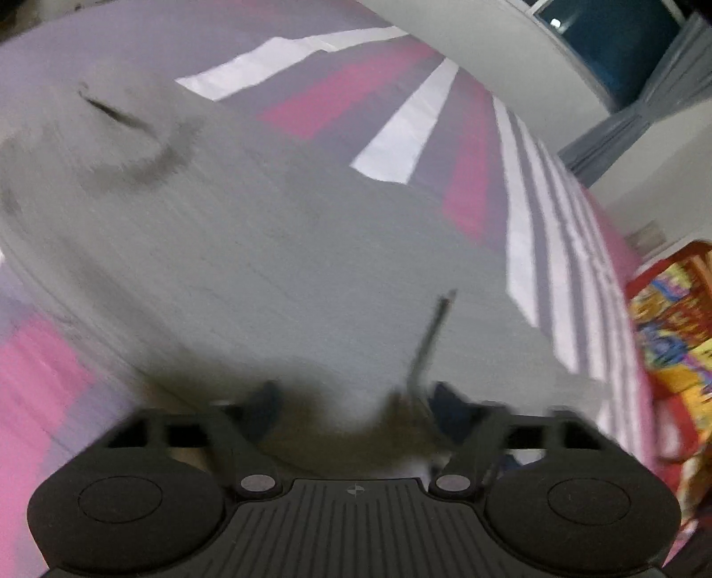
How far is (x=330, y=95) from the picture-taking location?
1.097 ft

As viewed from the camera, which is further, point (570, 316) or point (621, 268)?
point (621, 268)

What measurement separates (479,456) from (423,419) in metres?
0.142

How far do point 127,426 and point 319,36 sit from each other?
2.022 feet

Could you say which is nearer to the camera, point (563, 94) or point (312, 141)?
point (312, 141)

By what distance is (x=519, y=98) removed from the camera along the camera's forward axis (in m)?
1.400

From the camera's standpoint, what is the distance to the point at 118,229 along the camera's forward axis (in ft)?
0.503

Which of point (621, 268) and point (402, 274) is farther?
point (621, 268)

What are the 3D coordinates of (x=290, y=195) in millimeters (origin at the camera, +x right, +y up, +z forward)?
(-50, 84, 234)

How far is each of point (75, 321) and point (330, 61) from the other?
469 mm

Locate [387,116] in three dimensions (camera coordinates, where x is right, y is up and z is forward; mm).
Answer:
(38, 250, 381)

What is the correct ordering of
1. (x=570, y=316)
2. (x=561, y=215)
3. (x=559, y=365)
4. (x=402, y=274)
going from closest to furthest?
(x=402, y=274), (x=559, y=365), (x=570, y=316), (x=561, y=215)

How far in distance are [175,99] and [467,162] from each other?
39.6 centimetres

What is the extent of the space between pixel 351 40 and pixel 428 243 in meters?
0.521

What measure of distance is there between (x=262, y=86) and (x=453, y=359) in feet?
1.051

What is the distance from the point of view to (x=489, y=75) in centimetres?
135.4

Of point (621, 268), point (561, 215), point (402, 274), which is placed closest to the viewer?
point (402, 274)

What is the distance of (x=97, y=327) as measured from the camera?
5.19 inches

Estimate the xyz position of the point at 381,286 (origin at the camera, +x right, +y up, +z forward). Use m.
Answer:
(0.016, 0.016, 0.238)

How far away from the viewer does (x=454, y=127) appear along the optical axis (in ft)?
1.619

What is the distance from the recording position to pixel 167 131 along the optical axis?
0.198 metres

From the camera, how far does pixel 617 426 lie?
0.386 m

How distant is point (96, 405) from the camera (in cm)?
11.7
